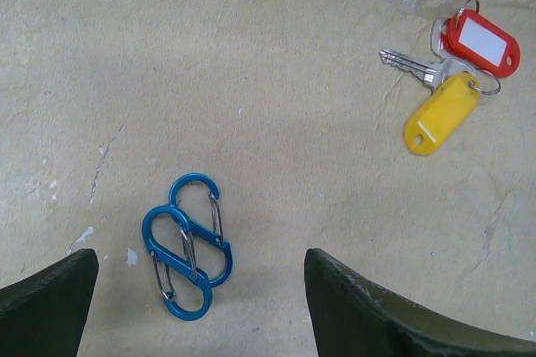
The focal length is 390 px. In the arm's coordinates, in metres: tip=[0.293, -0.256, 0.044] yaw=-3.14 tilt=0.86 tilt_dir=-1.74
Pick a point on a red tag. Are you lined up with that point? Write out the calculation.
Red tag: pixel (474, 39)
Spot straight below the gripper: (190, 249)
Error right in the picture ≈ 0.145 m
Error up in the picture ≈ 0.105 m
Picture right, in the arm's axes = (cos(yaw), sin(yaw)) = (cos(-3.14), sin(-3.14)) = (-1.000, -0.002)
Picture up, in the arm's axes = (-sin(yaw), cos(yaw)) = (0.002, -1.000)
Move = error right × picture right + error up × picture up = 0.145 × (-1.000, -0.002) + 0.105 × (0.002, -1.000) = (-0.145, -0.105) m
Goal = tip + move = (0.293, -0.256) + (-0.145, -0.105) = (0.148, -0.361) m
Distance to move = √((-0.145)² + (-0.105)²) = 0.179 m
Lined up (within 0.02 m)? 0.179 ≥ 0.02, so no
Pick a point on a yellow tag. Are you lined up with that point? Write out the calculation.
Yellow tag: pixel (450, 104)
Spot straight below the gripper: (190, 249)
Error right in the picture ≈ 0.131 m
Error up in the picture ≈ 0.070 m
Picture right, in the arm's axes = (cos(yaw), sin(yaw)) = (cos(-3.14), sin(-3.14)) = (-1.000, -0.002)
Picture up, in the arm's axes = (-sin(yaw), cos(yaw)) = (0.002, -1.000)
Move = error right × picture right + error up × picture up = 0.131 × (-1.000, -0.002) + 0.070 × (0.002, -1.000) = (-0.131, -0.070) m
Goal = tip + move = (0.293, -0.256) + (-0.131, -0.070) = (0.162, -0.326) m
Distance to move = √((-0.131)² + (-0.070)²) = 0.149 m
Lined up (within 0.02 m)? 0.149 ≥ 0.02, so no
